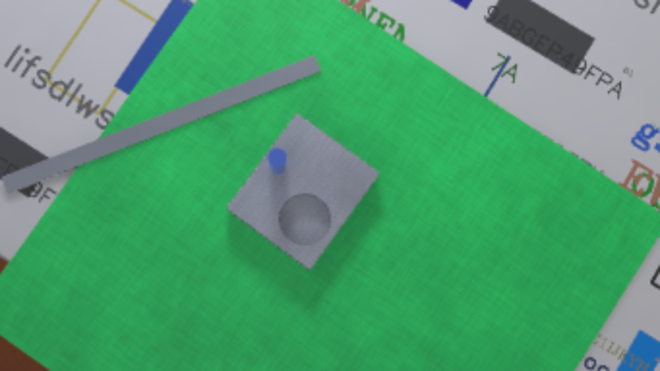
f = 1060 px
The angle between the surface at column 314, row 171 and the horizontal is 0 deg.
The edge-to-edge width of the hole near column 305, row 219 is 4 cm.
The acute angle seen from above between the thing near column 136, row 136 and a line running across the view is 22 deg.
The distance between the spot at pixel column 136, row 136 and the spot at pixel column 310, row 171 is 13 cm.
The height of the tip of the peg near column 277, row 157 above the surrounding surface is 5 cm.
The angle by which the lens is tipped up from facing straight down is 5 deg.
